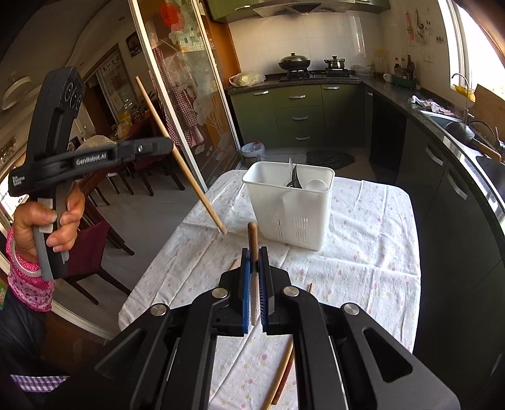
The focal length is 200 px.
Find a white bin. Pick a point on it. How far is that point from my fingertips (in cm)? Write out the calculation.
Where the fingertips would meet: at (252, 261), depth ≈ 12.9 cm
White bin: at (290, 215), depth ≈ 32.5 cm
Forward = object depth − fingertip depth = 32.5 − 12.9 = 19.6 cm
Right of the fingertips ≈ 6.6 cm
Down from the fingertips ≈ -2.4 cm
Distance = √(forward² + right² + down²) = √(19.6² + 6.6² + (-2.4)²) = 20.8 cm
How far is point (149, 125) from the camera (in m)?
1.840
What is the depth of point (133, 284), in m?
1.271
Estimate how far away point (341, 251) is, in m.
0.349
